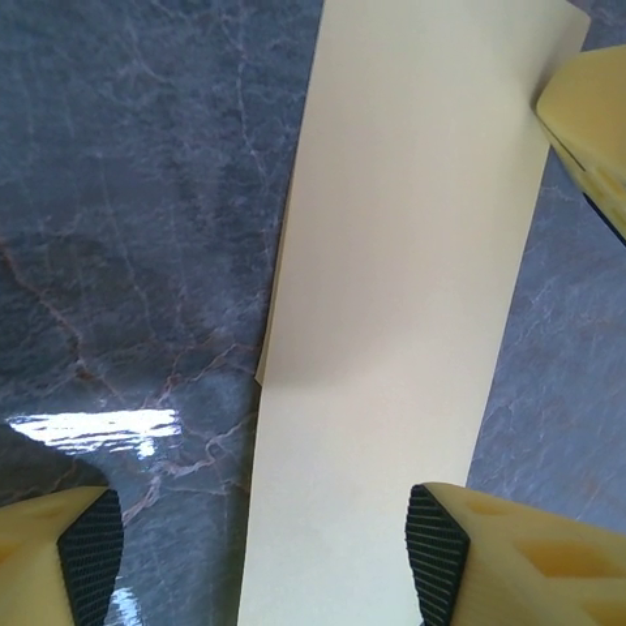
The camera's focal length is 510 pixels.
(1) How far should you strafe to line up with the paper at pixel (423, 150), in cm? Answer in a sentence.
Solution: The left/right gap between the gripper fingers and the paper at pixel (423, 150) measures 3.5 cm right.
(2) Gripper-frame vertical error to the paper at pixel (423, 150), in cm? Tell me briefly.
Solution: It's 5.5 cm up.
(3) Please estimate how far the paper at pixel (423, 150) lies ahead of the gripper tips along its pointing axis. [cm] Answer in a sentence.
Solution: For the fingertips to be even with the paper at pixel (423, 150), the arm must advance 5.0 cm.
